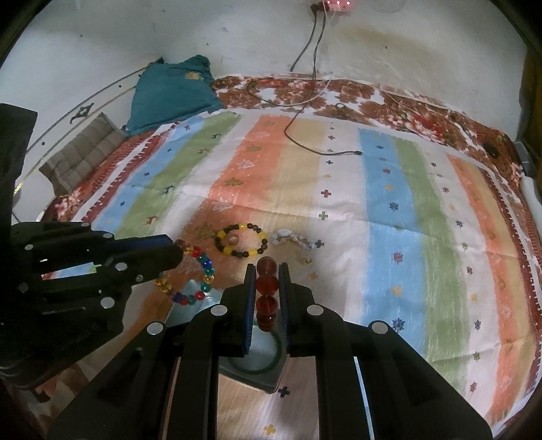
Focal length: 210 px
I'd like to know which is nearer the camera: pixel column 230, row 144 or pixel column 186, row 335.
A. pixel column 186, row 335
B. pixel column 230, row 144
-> A. pixel column 186, row 335
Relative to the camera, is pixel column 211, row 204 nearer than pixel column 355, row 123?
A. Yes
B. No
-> A. Yes
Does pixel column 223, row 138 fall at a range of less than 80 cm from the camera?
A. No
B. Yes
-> B. Yes
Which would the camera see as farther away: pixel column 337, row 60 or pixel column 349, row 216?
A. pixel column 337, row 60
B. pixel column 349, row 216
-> A. pixel column 337, row 60
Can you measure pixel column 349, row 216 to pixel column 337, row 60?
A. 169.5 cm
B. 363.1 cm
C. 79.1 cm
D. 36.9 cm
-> C. 79.1 cm
